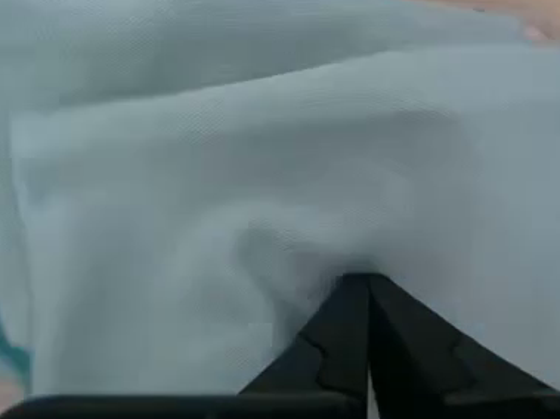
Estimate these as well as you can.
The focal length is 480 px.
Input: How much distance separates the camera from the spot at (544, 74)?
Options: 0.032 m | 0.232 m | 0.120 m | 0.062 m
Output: 0.120 m
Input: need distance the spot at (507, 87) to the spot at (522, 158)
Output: 0.019 m.
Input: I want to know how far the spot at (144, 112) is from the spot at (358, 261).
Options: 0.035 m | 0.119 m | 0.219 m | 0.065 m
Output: 0.065 m
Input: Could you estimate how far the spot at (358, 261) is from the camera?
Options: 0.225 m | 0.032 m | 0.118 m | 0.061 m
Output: 0.118 m
